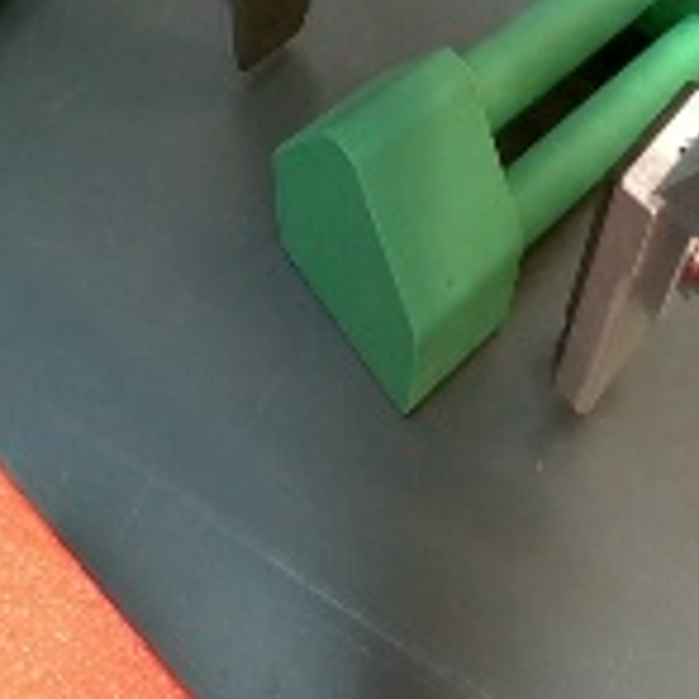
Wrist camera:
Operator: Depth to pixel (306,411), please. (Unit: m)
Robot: 0.137 m
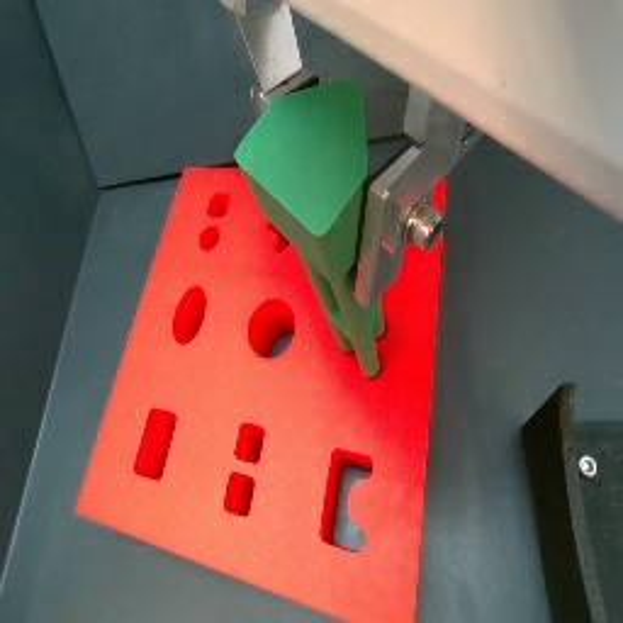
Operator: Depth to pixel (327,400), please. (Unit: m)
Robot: 0.249 m
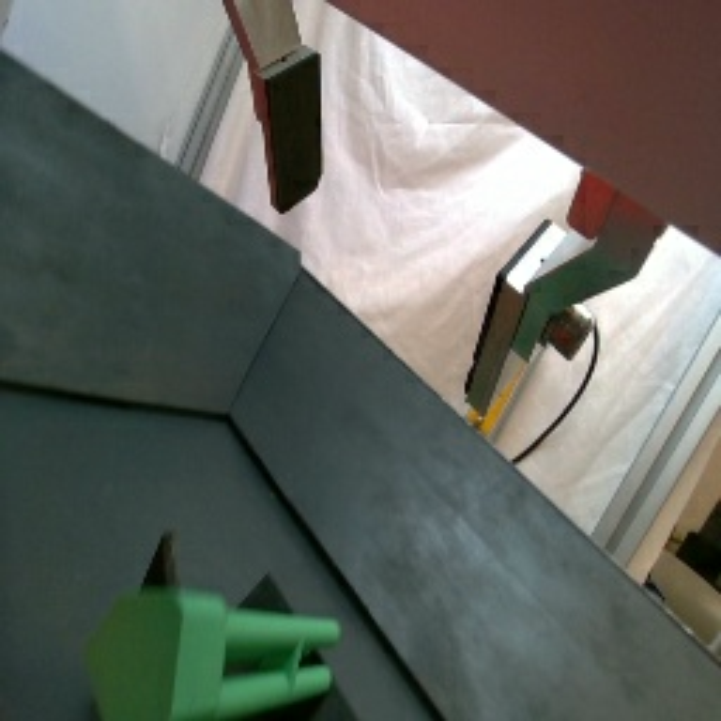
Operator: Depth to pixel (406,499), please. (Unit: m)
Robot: 0.452 m
